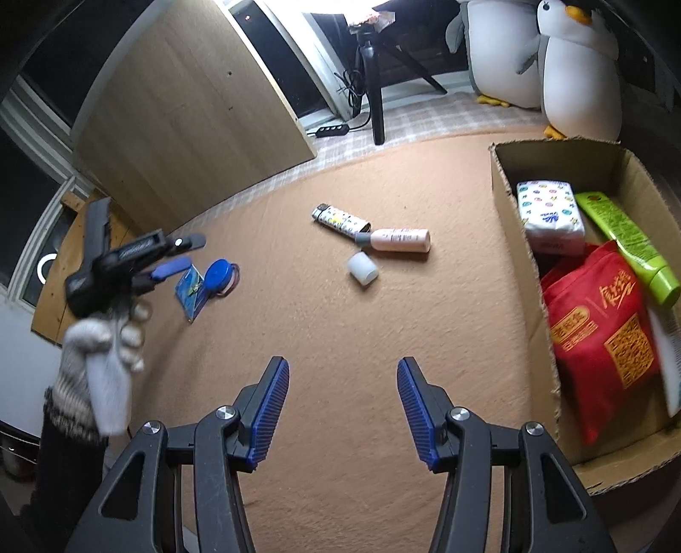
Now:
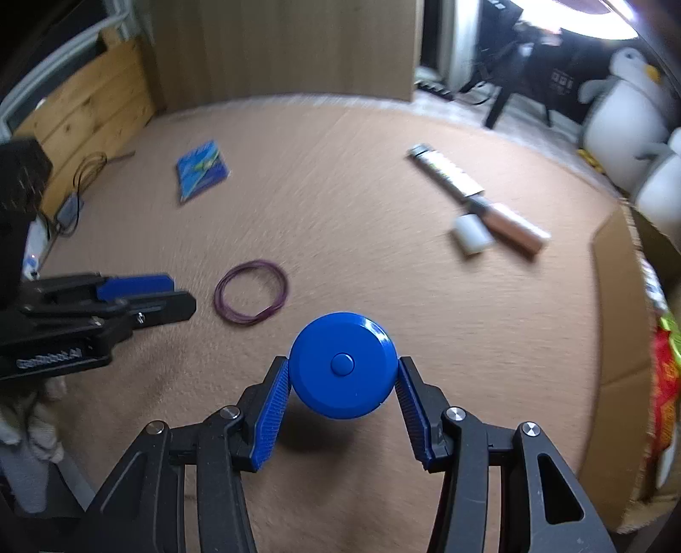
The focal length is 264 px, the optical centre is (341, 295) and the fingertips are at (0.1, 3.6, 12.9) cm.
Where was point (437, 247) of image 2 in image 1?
[343, 290]
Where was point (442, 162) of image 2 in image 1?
[335, 214]
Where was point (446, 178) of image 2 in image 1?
[340, 227]
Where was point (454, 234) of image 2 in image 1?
[352, 274]
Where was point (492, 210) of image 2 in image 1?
[373, 238]
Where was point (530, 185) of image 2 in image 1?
[420, 181]
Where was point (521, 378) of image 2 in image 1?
[429, 365]
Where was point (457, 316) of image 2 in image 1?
[364, 337]
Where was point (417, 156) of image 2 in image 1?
[318, 218]
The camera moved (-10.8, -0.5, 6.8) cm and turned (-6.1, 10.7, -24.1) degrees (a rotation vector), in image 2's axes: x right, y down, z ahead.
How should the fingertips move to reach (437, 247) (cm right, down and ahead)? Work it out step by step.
Match in image 1: (343, 290)
Lens distortion: small
With the camera's turn undone = (343, 290) rotated by (6.1, -10.7, 24.1) degrees = (302, 253)
Disparity in x = 302 - 437 = -135 px
Pixels from centre = 302 - 341 = -39 px
Depth = (focal length · move right - pixels from centre · move ahead) / disparity = (264 · (-10.8) - (-39) · 6.8) / (-135) = (-2851.2 - (-265.2)) / (-135) = -2586 / (-135) = 19.2 cm
Right of the camera ≈ 7.4 cm
Down from the camera ≈ -3.7 cm
Offset = (right, down, depth) - fingertips = (7.4, -3.7, 19.2) - (0.1, 3.6, 12.9) = (7.3, -7.3, 6.3) cm
Between the fingers? no
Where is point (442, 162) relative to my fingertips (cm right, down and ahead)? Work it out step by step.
Match in image 1: (335, 214)
Lens distortion: too large to triangulate
Depth ≈ 21.0 cm
Right of the camera ≈ 9.4 cm
Down from the camera ≈ -12.4 cm
Offset = (right, down, depth) - fingertips = (9.4, -12.4, 21.0) - (0.1, 3.6, 12.9) = (9.3, -16.0, 8.1) cm
Between the fingers? no
